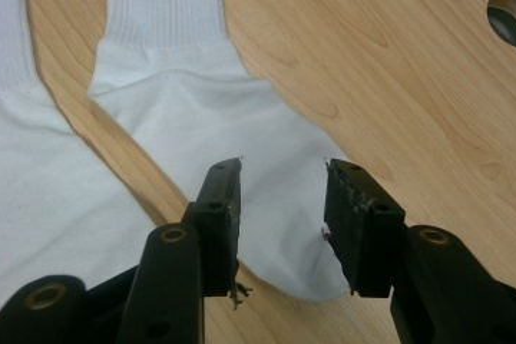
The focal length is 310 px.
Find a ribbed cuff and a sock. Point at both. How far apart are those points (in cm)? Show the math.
Ribbed cuff: at (151, 25), depth ≈ 19.2 cm
Sock: at (204, 115), depth ≈ 18.3 cm
Offset across the image ≈ 6.7 cm
Depth offset = 19.2 − 18.3 = 0.9 cm
Total distance = √(offset across the image² + depth offset²) = √(6.7² + 0.9²) = 6.8 cm
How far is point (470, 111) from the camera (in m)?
0.21
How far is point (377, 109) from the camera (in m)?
0.20
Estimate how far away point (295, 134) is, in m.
0.19
